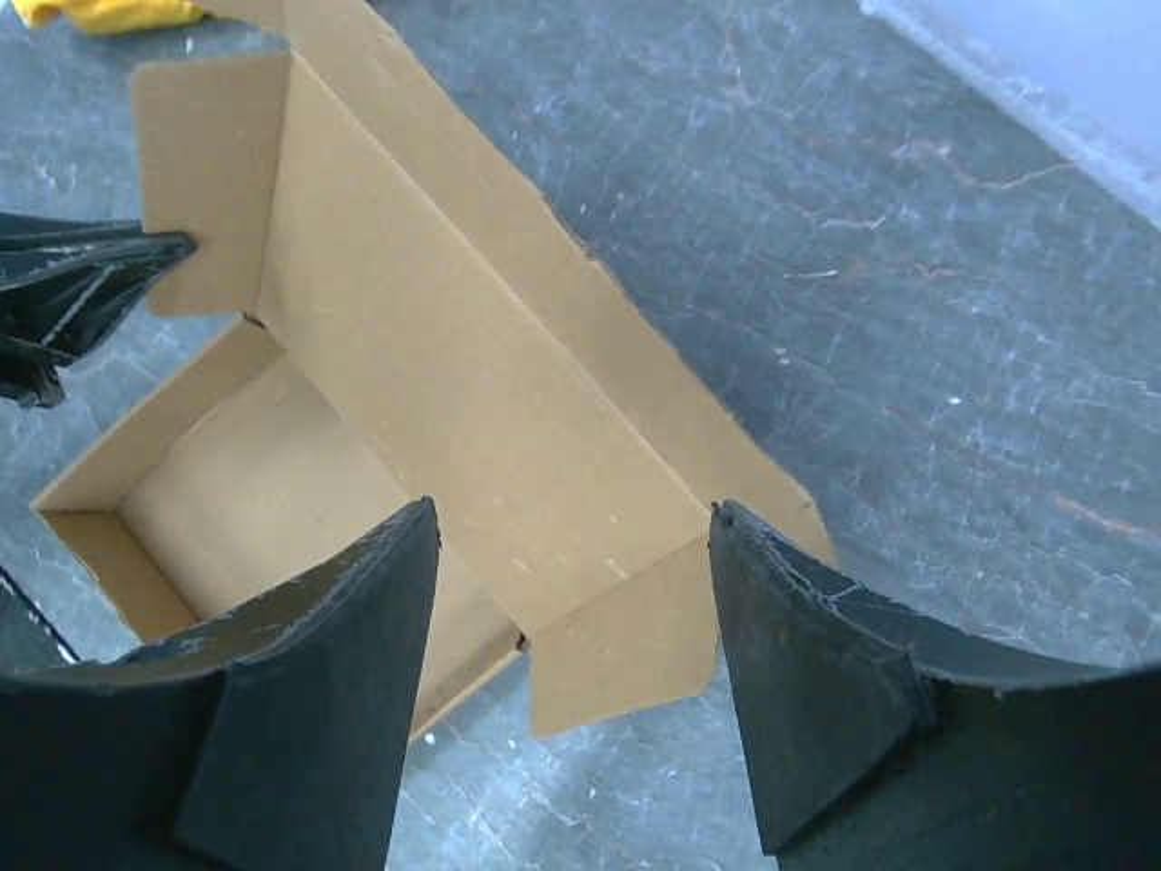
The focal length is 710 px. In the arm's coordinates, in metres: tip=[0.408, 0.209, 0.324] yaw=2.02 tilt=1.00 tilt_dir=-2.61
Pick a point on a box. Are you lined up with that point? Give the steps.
Box: pixel (454, 363)
Spot straight below the gripper: (616, 515)
Gap right in the image ≈ -0.072 m
Gap up in the image ≈ 0.067 m
Image right, in the arm's axes = (cos(yaw), sin(yaw)) = (cos(2.02), sin(2.02)) = (-0.434, 0.901)
Image up, in the arm's axes = (-sin(yaw), cos(yaw)) = (-0.901, -0.434)
Move = gap right × image right + gap up × image up = -0.072 × (-0.434, 0.901) + 0.067 × (-0.901, -0.434) = (-0.029, -0.094) m
Goal = tip + move = (0.408, 0.209) + (-0.029, -0.094) = (0.379, 0.115) m
Distance to move = √((-0.029)² + (-0.094)²) = 0.098 m
Lined up (within 0.02 m)? 0.098 ≥ 0.02, so no
